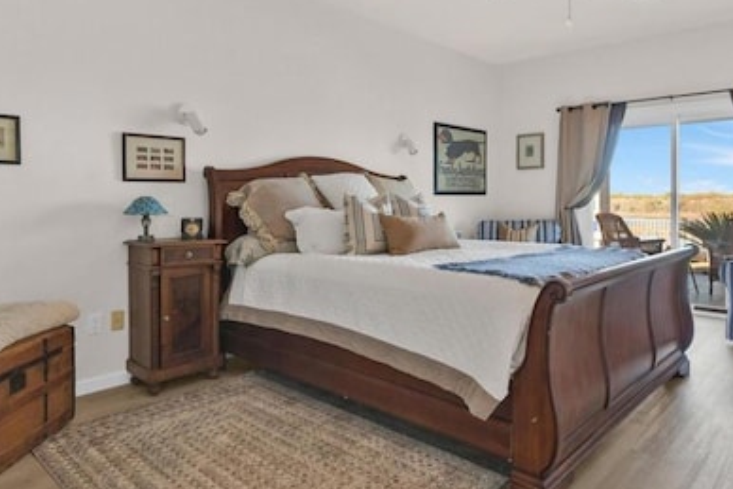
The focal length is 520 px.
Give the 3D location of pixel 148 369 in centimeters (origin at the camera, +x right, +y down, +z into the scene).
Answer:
(-122, 69, 308)

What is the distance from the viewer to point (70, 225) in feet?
9.83

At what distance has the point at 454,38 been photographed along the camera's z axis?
497cm

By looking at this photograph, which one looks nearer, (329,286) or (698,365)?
(329,286)

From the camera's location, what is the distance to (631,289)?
8.21ft

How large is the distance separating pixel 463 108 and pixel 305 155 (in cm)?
228

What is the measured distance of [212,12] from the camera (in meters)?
3.46

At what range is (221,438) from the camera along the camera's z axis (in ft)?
8.22

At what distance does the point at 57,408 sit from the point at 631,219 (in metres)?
5.12

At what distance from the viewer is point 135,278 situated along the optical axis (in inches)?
125

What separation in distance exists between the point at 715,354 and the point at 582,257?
5.76 feet

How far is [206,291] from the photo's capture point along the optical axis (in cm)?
324

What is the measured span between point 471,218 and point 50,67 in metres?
4.21

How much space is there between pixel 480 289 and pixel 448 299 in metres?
0.15

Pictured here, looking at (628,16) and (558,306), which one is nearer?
(558,306)

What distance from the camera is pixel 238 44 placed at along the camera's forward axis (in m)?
3.62

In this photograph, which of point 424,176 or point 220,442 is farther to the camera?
point 424,176

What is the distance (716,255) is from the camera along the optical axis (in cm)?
483

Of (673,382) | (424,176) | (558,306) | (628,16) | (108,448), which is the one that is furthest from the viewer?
(424,176)

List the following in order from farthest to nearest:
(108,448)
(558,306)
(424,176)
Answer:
(424,176) > (108,448) > (558,306)

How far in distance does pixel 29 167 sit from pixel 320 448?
2.08 m

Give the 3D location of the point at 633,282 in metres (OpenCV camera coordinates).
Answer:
(1.31, 0.18, 2.51)

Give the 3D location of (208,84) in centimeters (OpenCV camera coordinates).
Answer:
(-104, -108, 348)
